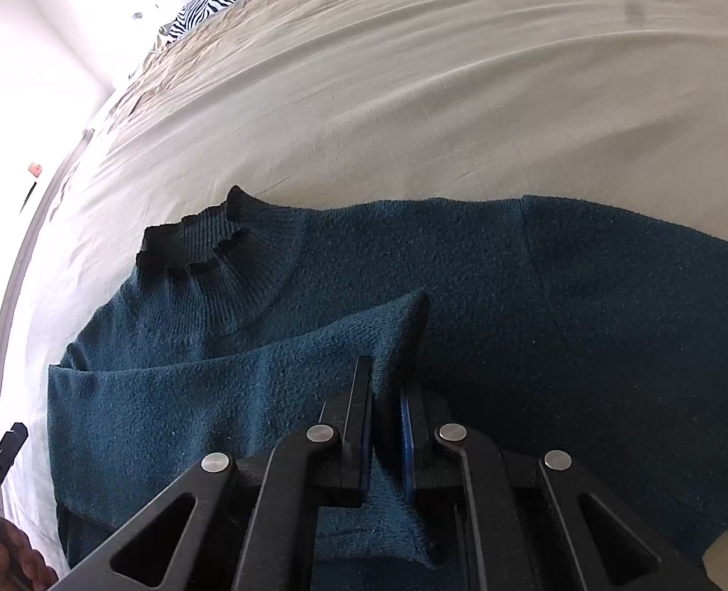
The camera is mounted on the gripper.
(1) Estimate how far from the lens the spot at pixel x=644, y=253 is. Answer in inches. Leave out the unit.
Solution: 4.4
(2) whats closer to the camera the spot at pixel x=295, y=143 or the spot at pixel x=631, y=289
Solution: spot at pixel x=631, y=289
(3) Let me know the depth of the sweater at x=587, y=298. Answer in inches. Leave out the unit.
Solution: 4.6
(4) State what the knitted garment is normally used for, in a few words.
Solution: Keeping the upper body warm
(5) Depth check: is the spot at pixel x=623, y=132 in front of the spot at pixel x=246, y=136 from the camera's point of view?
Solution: yes
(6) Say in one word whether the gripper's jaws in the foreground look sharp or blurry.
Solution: Sharp
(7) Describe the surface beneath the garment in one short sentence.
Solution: It is lying on a wrinkled, pale beige or off-white sheet.
